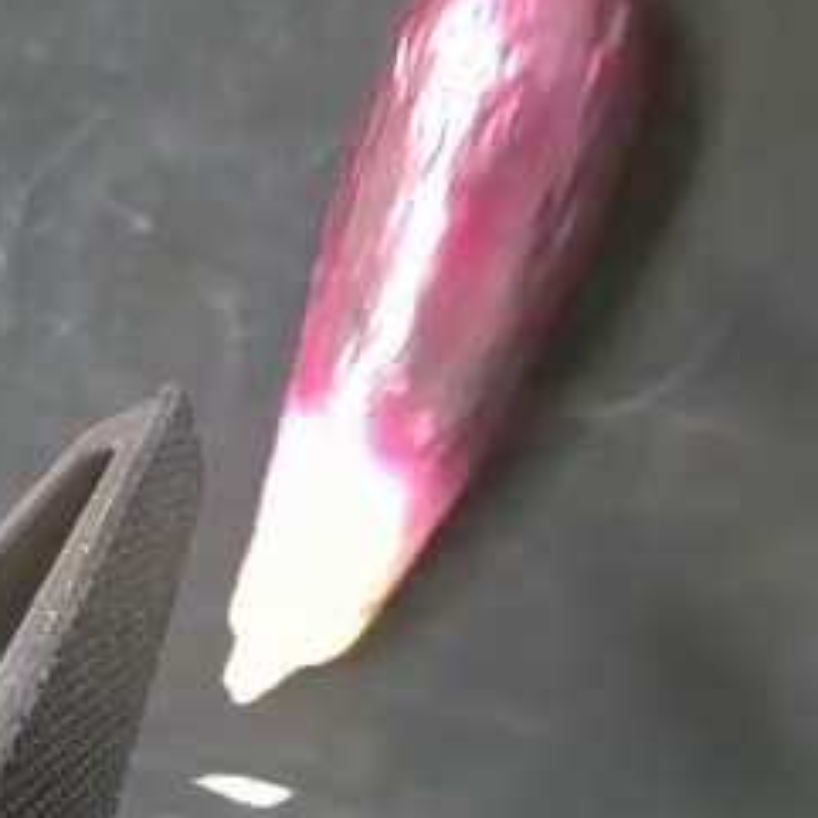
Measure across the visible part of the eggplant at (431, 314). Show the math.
Actual size ≈ 4.1 cm
Edges: (313, 268), (531, 354)
Size in the image = √((531 - 313)² + (354 - 268)²) = 234 px
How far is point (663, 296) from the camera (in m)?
0.21
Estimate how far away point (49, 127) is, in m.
0.23
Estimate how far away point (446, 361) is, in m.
0.19
